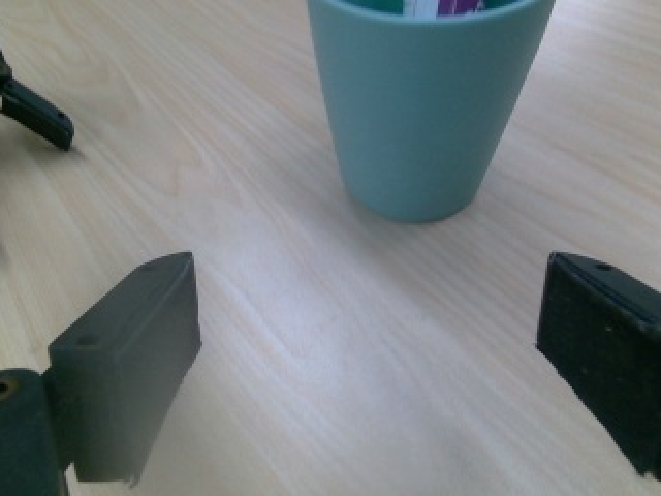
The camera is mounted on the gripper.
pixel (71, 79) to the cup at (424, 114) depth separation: 15.8cm.
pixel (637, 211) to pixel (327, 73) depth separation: 3.8cm.
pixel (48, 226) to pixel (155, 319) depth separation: 15.4cm.
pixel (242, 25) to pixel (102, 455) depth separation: 27.2cm.
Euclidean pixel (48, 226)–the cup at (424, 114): 19.6cm.
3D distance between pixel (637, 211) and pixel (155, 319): 21.6cm.
